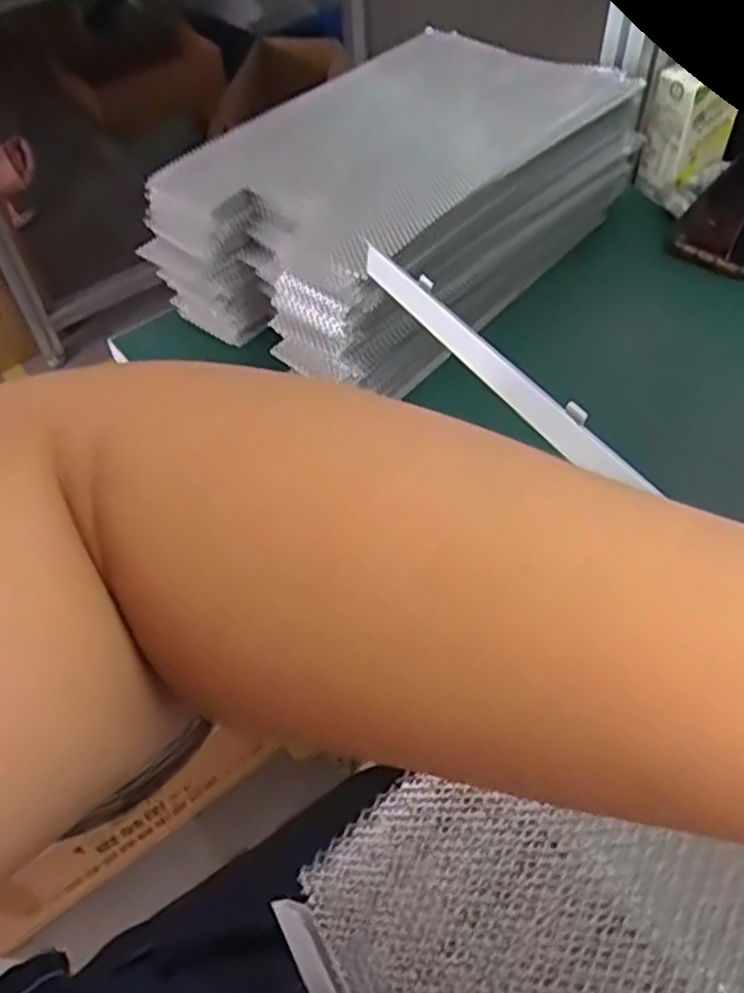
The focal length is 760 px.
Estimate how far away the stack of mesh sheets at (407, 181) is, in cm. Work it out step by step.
Opposite edges: (278, 358), (639, 79)
True span: about 37.4 cm
Span in pixels = sqrt((639 - 278)^2 + (358 - 79)^2) = 456 px
Distance = focal length * true span / span in pixels = 760 * 37.4 / 456 = 62.3 cm
